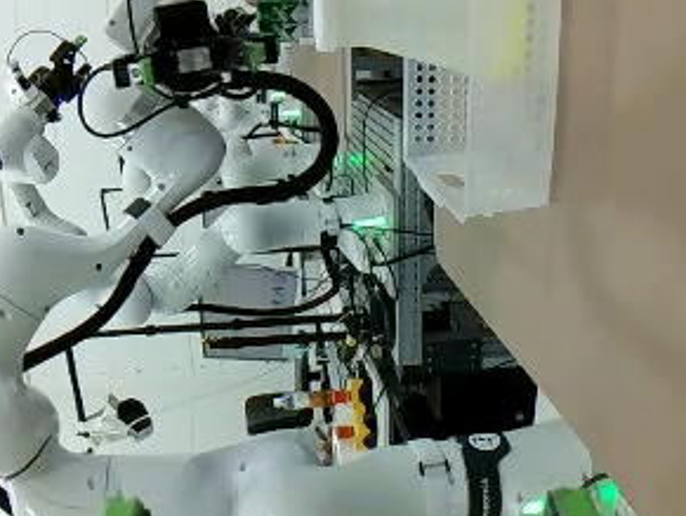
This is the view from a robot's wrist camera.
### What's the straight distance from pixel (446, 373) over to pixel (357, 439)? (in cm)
29.4 cm

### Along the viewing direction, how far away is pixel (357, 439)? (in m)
2.066 m

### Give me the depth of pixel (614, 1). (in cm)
53.0 cm

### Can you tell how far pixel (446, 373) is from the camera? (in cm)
216.6 cm

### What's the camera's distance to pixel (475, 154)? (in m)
0.638 m

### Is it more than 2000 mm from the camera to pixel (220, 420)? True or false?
True

